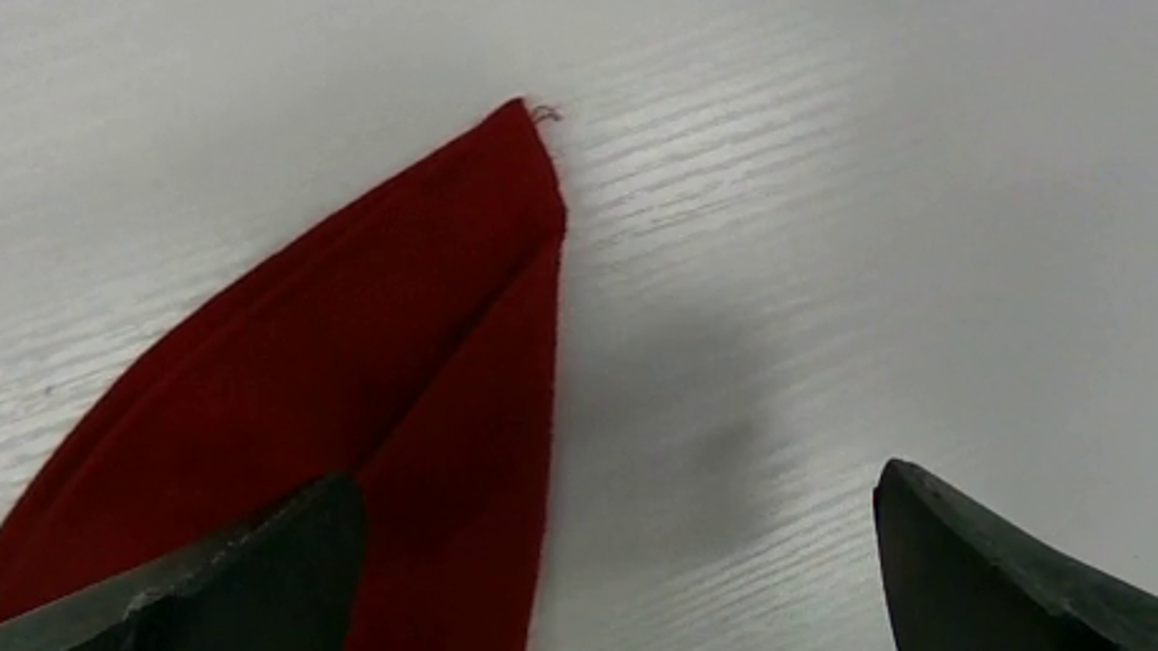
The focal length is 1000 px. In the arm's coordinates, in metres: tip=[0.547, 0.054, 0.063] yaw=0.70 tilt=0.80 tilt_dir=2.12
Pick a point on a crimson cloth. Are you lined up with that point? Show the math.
Crimson cloth: at (382, 351)
Going straight down, the gripper lands at: (599, 454)
Error right in the picture ≈ -0.037 m
Error up in the picture ≈ 0.020 m
Picture right, in the arm's axes = (cos(yaw), sin(yaw)) = (cos(0.70), sin(0.70)) = (0.765, 0.644)
Picture up, in the arm's axes = (-sin(yaw), cos(yaw)) = (-0.644, 0.765)
Move = error right × picture right + error up × picture up = -0.037 × (0.765, 0.644) + 0.020 × (-0.644, 0.765) = (-0.041, -0.009) m
Target = tip + move = (0.547, 0.054) + (-0.041, -0.009) = (0.506, 0.045) m
Distance to move = √((-0.041)² + (-0.009)²) = 0.042 m
Lined up (within 0.02 m)? 0.042 ≥ 0.02, so no
